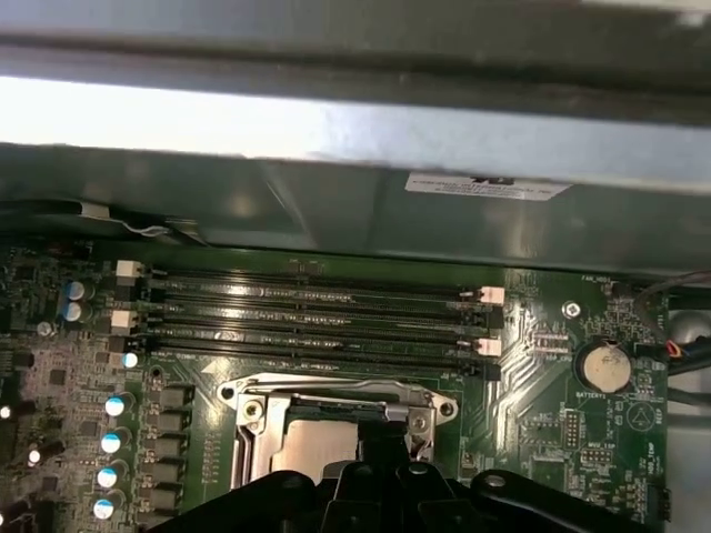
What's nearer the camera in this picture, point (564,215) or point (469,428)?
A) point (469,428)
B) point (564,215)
B)
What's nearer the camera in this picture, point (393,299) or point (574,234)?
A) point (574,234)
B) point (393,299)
A)
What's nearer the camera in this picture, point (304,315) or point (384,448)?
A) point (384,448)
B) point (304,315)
A)
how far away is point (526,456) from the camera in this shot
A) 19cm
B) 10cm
A)
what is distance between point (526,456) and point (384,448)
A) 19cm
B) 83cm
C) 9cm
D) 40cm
C)
